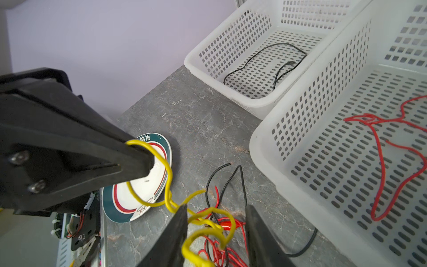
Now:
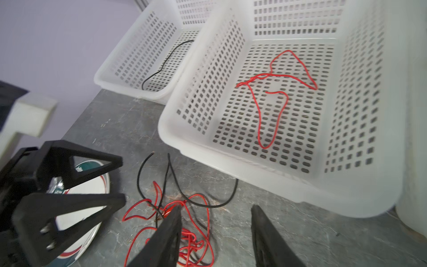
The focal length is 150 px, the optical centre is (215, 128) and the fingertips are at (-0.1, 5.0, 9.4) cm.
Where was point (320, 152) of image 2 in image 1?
out of view
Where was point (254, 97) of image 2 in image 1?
[363, 140]
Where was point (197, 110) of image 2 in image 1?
[289, 133]
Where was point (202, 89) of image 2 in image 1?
[302, 111]
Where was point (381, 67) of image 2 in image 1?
out of view
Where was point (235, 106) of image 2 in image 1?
[332, 141]
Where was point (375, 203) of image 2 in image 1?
out of view
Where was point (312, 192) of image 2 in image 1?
out of view
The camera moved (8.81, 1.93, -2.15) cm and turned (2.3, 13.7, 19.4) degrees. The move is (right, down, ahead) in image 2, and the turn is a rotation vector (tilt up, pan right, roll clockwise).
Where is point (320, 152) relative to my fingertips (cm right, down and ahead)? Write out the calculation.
Same point in image 1: out of view, so can't triangulate
Estimated depth: about 22.4 cm
Right of the camera: about 15.7 cm
Down from the camera: about 3.4 cm
Offset = (right, down, depth) - fingertips = (15.7, 3.4, 22.4) - (-0.1, 5.0, 9.4) = (15.8, -1.6, 13.0) cm
Between the fingers? no
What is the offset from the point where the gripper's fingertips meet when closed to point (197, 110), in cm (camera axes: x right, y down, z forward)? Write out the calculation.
Same point in image 1: (289, 133)
Lens distortion: small
With the camera's turn undone = (289, 133) rotated by (-2.3, -13.7, -19.4) degrees = (248, 121)
Disparity in x = 248 - 197 = 51 px
Pixels from centre = 248 - 215 = 33 px
Depth = (focal length * move right - pixels from centre * move ahead) / disparity = (150 * 8.81 - 33 * (-2.15)) / 51 = (1321.5 - (-70.95)) / 51 = 1392.45 / 51 = 27.3 cm
Right of the camera: about -3.2 cm
Down from the camera: about -3.1 cm
Offset = (right, down, depth) - fingertips = (-3.2, -3.1, 27.3) - (-0.1, 5.0, 9.4) = (-3.1, -8.1, 17.9) cm
Between the fingers? no
